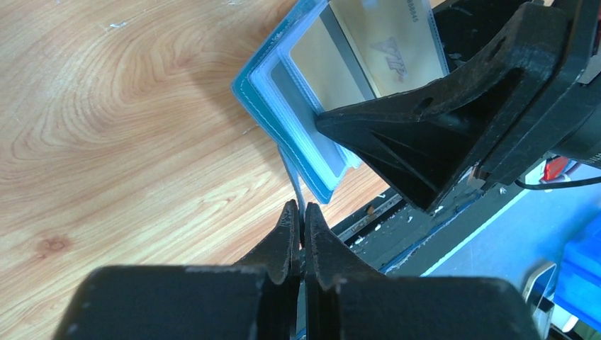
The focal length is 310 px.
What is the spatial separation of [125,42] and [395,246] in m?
0.293

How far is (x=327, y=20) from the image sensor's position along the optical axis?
187 mm

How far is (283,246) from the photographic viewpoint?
0.091 metres

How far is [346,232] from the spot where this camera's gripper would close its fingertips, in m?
0.152

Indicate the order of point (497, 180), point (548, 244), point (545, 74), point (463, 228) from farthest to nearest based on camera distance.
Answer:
point (548, 244) → point (463, 228) → point (497, 180) → point (545, 74)

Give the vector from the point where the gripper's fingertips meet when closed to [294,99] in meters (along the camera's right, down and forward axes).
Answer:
(-0.005, -0.058, 0.021)

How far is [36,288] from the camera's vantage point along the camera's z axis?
17.5 centimetres

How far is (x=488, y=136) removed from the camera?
0.343 feet

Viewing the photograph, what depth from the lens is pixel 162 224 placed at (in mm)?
197

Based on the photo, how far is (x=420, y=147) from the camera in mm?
142

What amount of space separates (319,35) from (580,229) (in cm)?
70.1

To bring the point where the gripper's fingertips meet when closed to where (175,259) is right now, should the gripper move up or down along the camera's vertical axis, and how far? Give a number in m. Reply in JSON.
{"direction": "down", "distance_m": 0.042}

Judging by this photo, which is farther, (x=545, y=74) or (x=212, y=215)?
(x=212, y=215)

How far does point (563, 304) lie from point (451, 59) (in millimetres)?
754

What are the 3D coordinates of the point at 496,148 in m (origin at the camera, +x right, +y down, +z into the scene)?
(0.069, -0.009, 0.110)

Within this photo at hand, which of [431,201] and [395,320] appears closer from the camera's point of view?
[395,320]

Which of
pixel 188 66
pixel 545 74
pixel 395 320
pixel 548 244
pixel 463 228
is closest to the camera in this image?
pixel 395 320

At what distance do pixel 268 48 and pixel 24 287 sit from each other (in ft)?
0.631

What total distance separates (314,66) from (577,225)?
67.2 cm

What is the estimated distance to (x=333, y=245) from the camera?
0.304 feet

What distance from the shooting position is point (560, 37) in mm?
79

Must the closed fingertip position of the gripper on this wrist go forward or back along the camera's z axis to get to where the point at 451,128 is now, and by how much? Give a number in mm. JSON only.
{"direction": "back", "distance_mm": 31}

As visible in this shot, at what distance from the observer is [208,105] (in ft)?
0.595

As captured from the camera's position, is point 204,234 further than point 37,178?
Yes

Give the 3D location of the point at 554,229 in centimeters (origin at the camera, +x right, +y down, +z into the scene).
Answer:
(44.0, 10.1, 53.6)

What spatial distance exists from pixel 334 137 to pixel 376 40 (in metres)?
0.071

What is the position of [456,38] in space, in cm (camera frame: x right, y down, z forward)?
(8.4, -7.5, 17.0)
